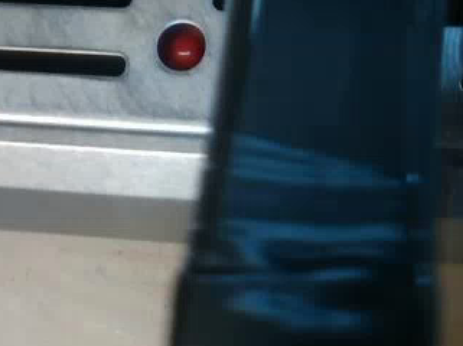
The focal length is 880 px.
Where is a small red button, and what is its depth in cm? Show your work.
Location: (182, 42)
Opposite edges: (157, 46), (205, 46)
Apparent span = 205 − 157 = 48 px
True span ≈ 1.1 cm
Depth = focal length × true span ÷ apparent span = 880 × 1.1 ÷ 48 = 20.2 cm
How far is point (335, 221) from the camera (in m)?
0.095
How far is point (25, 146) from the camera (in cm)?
20.0
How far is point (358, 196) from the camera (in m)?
0.094
